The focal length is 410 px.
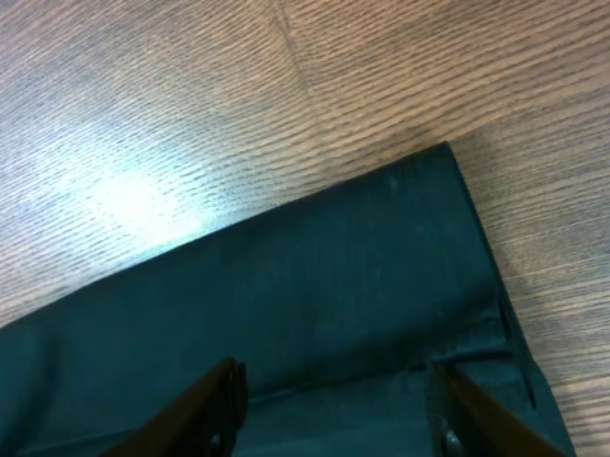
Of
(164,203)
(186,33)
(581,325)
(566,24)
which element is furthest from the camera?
(164,203)

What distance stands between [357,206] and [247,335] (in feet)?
0.291

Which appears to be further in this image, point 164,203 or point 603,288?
point 164,203

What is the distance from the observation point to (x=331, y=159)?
7.34 inches

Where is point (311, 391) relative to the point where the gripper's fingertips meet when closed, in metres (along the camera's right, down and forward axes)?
(-0.003, 0.047, 0.112)

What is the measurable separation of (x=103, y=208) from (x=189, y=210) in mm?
54

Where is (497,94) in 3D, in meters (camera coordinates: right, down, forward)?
(0.077, -0.054, 0.159)

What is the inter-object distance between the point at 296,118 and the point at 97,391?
202 mm

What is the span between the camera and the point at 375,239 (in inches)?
7.16

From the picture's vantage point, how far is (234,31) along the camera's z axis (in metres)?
0.188

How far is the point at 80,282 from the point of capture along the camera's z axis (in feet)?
0.815

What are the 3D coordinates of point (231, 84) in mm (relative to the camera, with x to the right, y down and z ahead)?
(-33, -67, 194)

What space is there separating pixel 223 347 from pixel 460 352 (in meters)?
0.119

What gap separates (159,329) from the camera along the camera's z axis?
0.230 m

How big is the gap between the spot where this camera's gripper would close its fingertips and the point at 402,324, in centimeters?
9.8

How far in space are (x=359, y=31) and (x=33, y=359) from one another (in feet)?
0.881

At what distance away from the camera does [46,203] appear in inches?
9.58

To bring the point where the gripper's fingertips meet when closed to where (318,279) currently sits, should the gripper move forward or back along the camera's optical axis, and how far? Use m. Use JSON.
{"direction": "forward", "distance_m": 0.100}

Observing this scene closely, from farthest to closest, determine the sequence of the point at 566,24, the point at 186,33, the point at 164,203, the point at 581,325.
the point at 164,203 > the point at 186,33 > the point at 581,325 > the point at 566,24

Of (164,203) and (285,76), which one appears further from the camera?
(164,203)

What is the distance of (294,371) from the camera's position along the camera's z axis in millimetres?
207

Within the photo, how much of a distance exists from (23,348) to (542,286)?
0.977 ft

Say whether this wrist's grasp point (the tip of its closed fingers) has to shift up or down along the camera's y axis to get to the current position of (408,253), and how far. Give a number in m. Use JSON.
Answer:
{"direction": "up", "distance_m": 0.024}

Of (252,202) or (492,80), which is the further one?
(252,202)

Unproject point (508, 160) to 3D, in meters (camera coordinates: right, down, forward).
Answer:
(0.084, -0.028, 0.163)

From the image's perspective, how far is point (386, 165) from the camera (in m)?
0.179

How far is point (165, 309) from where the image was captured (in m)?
0.226
